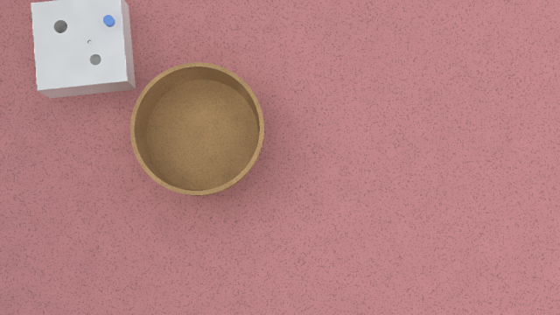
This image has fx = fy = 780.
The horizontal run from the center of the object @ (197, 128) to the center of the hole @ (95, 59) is 5.2 in.
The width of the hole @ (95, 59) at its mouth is 0.5 in.
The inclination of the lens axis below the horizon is 84°.
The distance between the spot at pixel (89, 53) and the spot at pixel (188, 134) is 5.3 in.
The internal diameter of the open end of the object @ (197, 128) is 5.1 in.
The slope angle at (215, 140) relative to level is 0°.
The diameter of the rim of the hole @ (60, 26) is 0.6 in.
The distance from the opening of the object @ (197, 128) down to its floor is 1.9 in.
